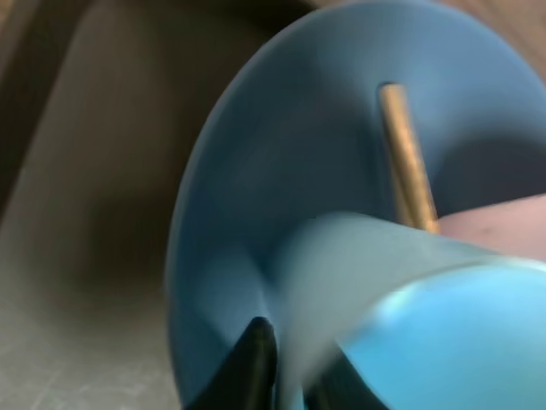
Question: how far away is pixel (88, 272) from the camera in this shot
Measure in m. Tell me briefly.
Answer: The depth is 0.131 m.

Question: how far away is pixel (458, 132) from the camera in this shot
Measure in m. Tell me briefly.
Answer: The depth is 0.183 m.

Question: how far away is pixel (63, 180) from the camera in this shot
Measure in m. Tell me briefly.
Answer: The depth is 0.130 m.

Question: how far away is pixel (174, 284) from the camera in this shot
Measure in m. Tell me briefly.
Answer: The depth is 0.096 m.

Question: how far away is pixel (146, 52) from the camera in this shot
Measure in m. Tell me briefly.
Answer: The depth is 0.144 m.

